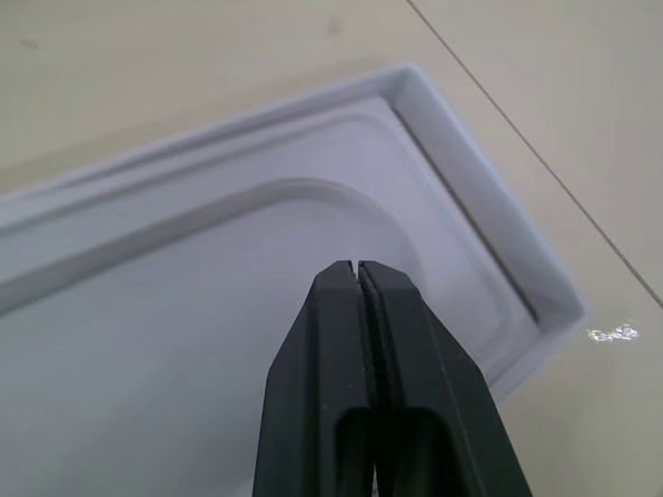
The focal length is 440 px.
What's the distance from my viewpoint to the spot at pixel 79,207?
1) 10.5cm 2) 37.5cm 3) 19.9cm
1
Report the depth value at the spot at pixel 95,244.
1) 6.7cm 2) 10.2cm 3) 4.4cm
2
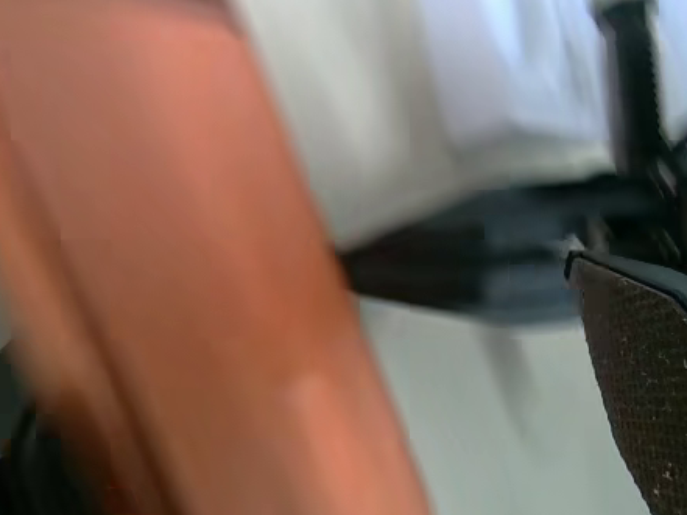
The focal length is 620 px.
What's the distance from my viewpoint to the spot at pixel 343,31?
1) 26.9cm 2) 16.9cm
2
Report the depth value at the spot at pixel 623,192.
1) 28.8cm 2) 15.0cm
2
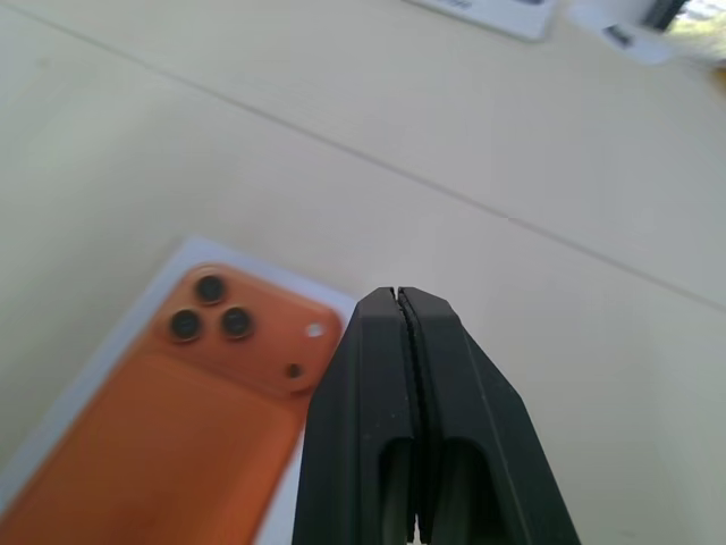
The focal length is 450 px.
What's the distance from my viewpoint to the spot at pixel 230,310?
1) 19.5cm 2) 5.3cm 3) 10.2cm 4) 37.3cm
1
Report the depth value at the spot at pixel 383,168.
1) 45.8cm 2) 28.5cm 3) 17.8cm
2
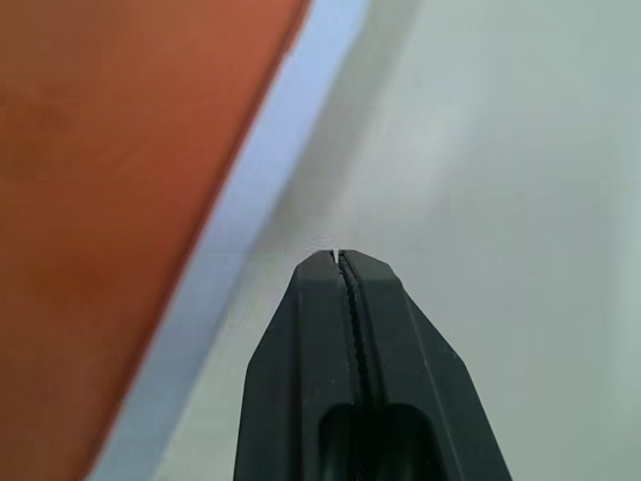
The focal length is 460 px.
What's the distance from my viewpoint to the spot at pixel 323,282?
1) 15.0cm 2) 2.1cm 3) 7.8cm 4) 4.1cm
3
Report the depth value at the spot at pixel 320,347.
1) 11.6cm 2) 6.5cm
2
